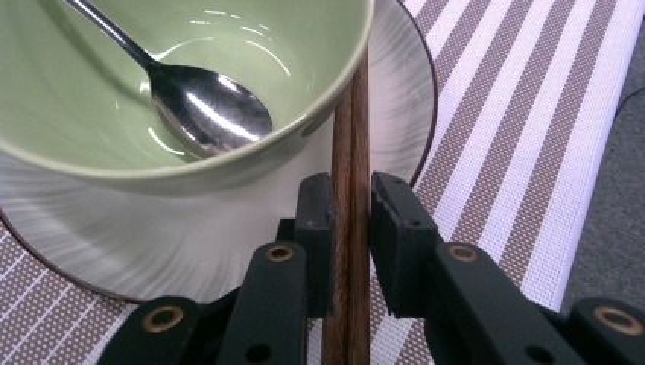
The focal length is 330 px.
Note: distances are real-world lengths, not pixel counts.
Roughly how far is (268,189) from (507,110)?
13.1 centimetres

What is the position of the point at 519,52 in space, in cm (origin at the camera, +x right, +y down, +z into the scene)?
(11.4, -7.5, 18.8)

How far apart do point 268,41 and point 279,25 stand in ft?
0.034

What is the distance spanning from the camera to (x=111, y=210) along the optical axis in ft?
0.420

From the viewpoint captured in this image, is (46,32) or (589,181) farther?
(589,181)

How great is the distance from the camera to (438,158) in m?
0.161

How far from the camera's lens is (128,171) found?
0.074 meters

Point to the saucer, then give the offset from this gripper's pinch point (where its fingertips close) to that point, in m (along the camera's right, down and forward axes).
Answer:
(190, 244), offset (-0.060, 0.016, 0.016)

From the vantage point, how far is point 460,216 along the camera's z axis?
151 millimetres

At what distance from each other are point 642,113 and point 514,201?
119.4 cm

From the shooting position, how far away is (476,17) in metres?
0.196

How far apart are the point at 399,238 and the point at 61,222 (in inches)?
4.66

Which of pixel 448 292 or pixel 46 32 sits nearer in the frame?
pixel 448 292

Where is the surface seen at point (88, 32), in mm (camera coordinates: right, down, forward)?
(-94, -61, 133)

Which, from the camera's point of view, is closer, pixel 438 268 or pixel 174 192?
pixel 438 268

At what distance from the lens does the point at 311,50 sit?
139 millimetres

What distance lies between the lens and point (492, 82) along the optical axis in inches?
7.05

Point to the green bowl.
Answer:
(183, 163)

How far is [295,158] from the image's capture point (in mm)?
150
